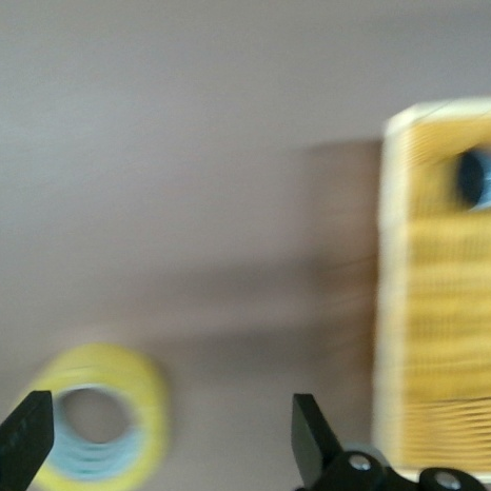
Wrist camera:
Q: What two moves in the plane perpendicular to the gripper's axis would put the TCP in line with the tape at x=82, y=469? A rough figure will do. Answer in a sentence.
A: The gripper should go 0.08 m left and 0.13 m down.
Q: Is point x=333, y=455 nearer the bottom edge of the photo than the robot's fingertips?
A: Yes.
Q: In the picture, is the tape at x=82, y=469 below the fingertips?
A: Yes.
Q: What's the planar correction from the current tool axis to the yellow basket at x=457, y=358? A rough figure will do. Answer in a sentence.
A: Shift 0.24 m right and 0.06 m down.
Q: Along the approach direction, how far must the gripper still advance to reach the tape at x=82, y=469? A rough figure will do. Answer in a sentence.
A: The tape at x=82, y=469 is 0.14 m ahead.
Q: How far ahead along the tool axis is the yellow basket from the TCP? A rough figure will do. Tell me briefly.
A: 0.19 m along the approach axis.
